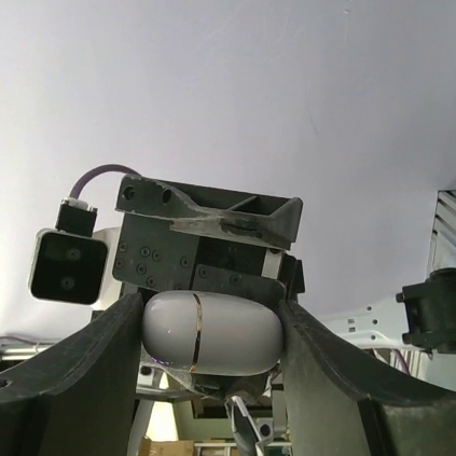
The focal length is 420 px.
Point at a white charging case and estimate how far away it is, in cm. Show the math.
Pixel: (212, 334)
Edges: (212, 293), (212, 375)
Size in pixels = 375 − 293 = 82 px
Physical size ≈ 2.7 cm
Distance from the camera = focal length × physical size ÷ size in pixels = 420 × 2.7 ÷ 82 = 13.8 cm
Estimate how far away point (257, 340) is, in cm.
13.6
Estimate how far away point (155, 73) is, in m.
0.664
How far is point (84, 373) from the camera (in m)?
0.079
